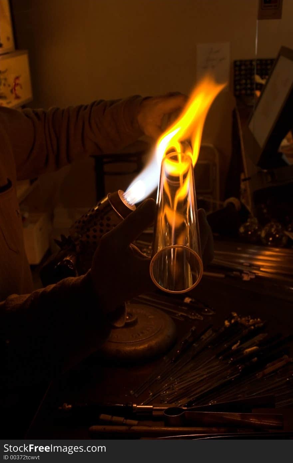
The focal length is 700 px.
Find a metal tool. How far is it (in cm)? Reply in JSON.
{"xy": [149, 430], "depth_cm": 91.7}
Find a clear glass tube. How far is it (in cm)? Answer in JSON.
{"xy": [175, 228], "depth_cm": 84.6}
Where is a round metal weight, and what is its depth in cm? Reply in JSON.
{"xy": [141, 335], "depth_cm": 109.2}
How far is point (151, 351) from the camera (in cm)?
106.7
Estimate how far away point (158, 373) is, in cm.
103.7
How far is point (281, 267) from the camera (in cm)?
132.7
